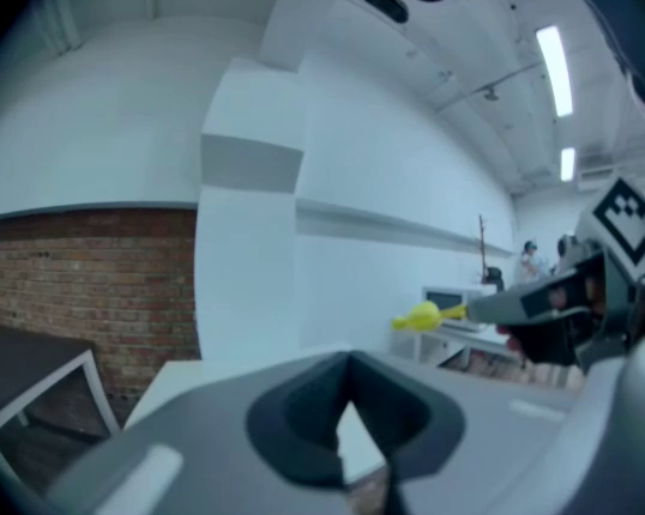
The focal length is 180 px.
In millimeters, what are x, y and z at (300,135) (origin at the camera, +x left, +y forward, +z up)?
(101, 668, 498)

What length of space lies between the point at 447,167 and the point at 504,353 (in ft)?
5.599

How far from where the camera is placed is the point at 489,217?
185.8 centimetres

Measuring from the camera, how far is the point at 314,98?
922mm

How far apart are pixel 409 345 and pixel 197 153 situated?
6.012 ft

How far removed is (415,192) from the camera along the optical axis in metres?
1.188

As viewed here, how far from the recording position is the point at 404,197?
1134 mm

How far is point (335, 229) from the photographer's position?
1065 mm

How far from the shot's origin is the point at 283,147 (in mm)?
643

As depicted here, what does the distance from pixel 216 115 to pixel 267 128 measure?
20.6cm

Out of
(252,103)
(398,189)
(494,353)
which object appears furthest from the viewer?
(494,353)

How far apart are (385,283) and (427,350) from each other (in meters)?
0.779

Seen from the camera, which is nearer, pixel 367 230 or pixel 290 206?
pixel 290 206

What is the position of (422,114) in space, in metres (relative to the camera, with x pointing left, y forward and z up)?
(-0.962, 1.376, 1.468)

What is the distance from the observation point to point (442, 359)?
138.7 cm

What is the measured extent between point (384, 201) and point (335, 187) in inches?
13.41

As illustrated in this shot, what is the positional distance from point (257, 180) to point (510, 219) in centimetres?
436.6

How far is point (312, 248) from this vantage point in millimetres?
1003

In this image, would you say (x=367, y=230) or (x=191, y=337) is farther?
(x=367, y=230)

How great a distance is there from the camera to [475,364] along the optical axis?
132.8cm

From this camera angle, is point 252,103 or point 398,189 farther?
point 398,189

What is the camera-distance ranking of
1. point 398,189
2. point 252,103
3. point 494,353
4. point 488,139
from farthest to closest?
point 488,139, point 494,353, point 398,189, point 252,103

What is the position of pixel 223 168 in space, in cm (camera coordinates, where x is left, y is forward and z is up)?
(39.6, 64.2, 35.0)
